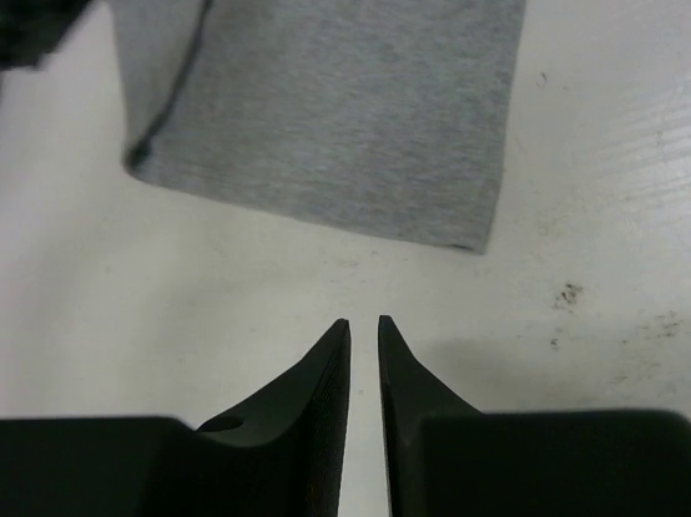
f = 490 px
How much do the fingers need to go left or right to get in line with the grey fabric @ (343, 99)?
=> Close to 1.2 centimeters to the left.
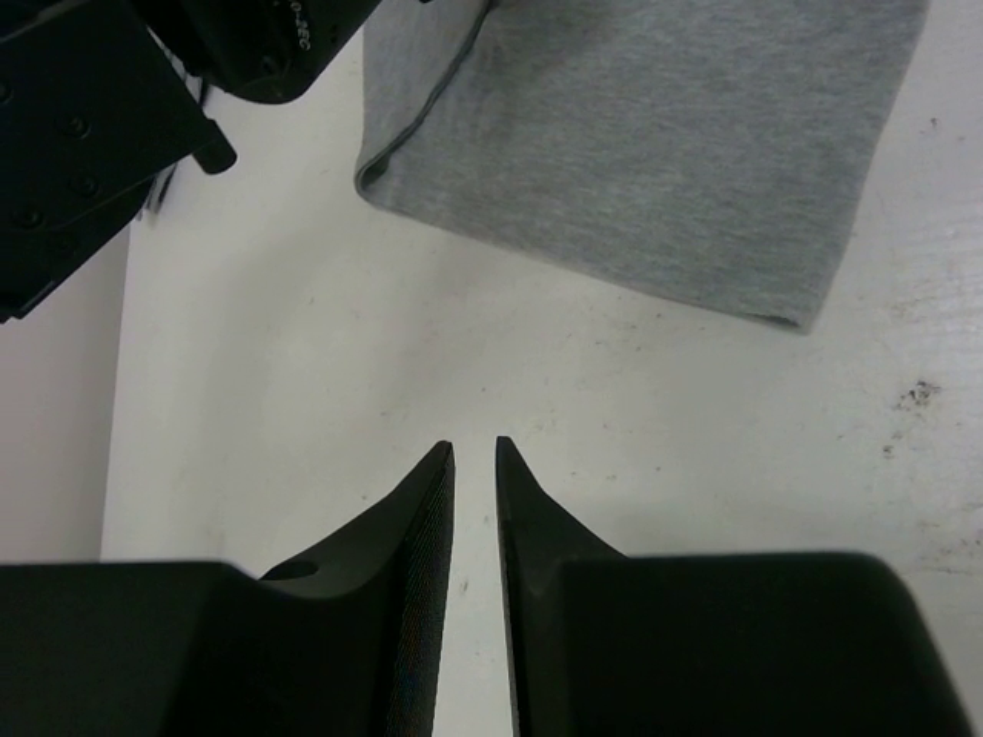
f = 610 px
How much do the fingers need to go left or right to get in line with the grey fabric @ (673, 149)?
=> Close to 7.4 centimeters to the right.
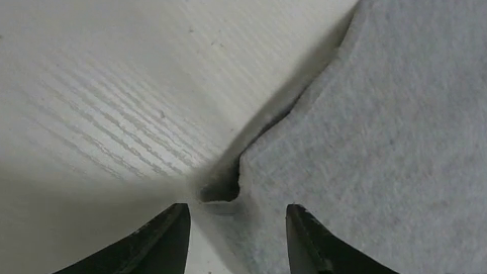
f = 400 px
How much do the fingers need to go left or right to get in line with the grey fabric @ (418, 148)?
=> Close to 12.3 centimeters to the right.
